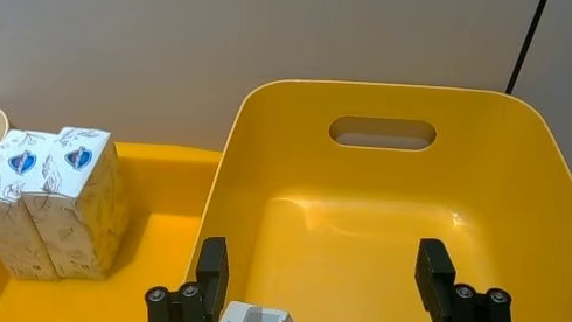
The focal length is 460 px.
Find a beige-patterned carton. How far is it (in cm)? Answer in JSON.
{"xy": [76, 201], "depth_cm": 27.7}
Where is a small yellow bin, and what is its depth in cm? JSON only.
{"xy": [322, 218], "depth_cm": 38.8}
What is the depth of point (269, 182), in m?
0.385
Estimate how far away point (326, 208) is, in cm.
39.5
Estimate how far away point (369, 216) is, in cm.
39.0
